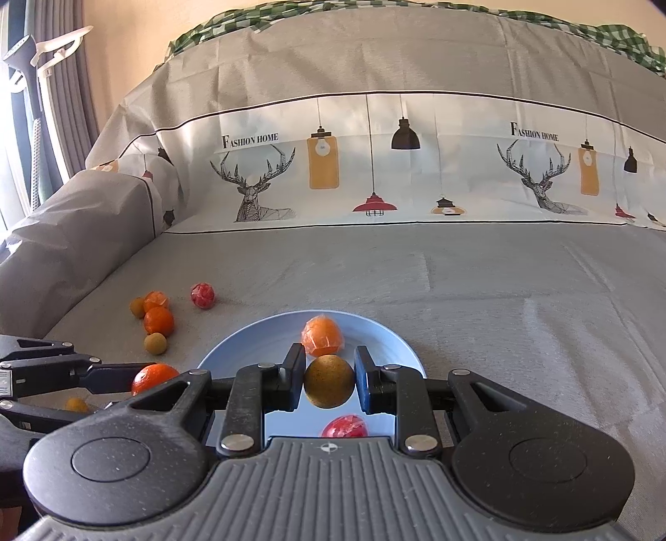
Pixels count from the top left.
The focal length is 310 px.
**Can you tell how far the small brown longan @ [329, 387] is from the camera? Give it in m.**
0.120

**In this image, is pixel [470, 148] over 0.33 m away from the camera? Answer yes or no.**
Yes

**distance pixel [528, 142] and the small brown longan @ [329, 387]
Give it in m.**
0.657

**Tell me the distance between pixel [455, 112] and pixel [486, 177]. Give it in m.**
0.146

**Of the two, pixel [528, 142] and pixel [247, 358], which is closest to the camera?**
pixel [247, 358]

